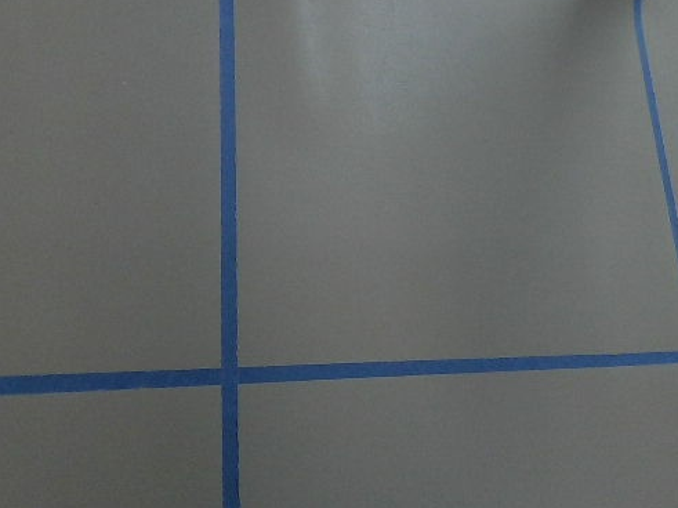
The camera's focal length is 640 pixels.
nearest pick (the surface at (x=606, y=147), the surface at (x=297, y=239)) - the surface at (x=297, y=239)
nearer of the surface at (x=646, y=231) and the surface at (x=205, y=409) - the surface at (x=205, y=409)
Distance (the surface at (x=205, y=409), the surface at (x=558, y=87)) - 39.1cm
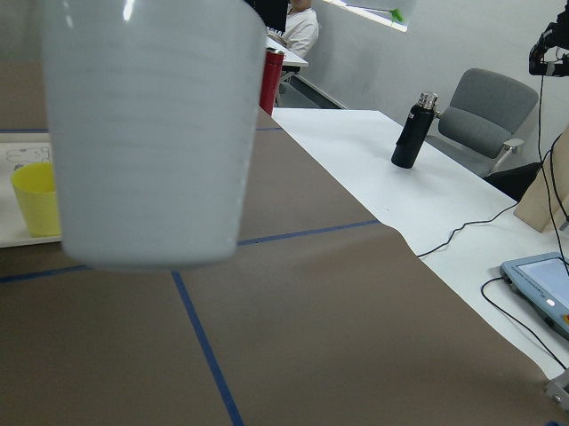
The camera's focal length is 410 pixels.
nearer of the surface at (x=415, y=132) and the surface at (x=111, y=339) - the surface at (x=111, y=339)
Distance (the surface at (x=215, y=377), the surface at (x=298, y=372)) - 9.3cm
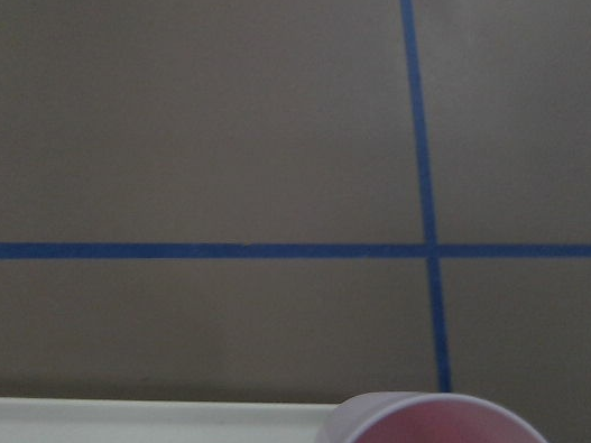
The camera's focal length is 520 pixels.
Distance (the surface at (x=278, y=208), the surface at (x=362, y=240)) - 6.9cm
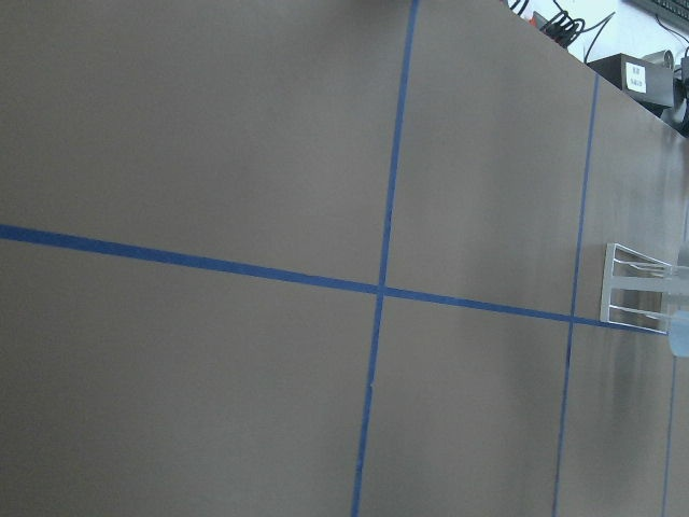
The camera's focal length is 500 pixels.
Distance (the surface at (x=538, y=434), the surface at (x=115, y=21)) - 72.5cm
